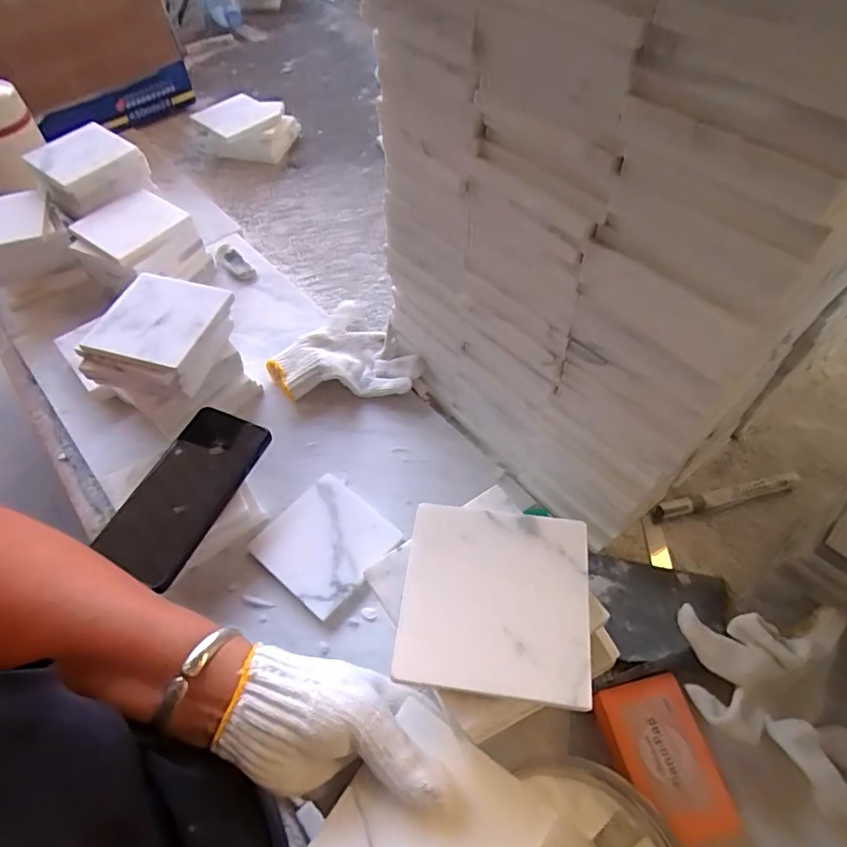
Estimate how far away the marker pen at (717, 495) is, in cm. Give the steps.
Edge pixels: (651, 515), (799, 481)
Actual span parallel to the image plane ≈ 14.4 cm
Span in the image = √((799 − 651)² + (515 − 481)²) = 152 px
Focal length ≈ 560 px
Depth = focal length × actual span ÷ span in the image = 560 × 14.4 ÷ 152 = 53.1 cm
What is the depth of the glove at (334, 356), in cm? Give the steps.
Edge pixels: (265, 365), (423, 365)
Actual span parallel to the image plane ≈ 17.2 cm
Span in the image = 423 − 265 = 158 px
Depth = focal length × actual span ÷ span in the image = 560 × 17.2 ÷ 158 = 61.0 cm
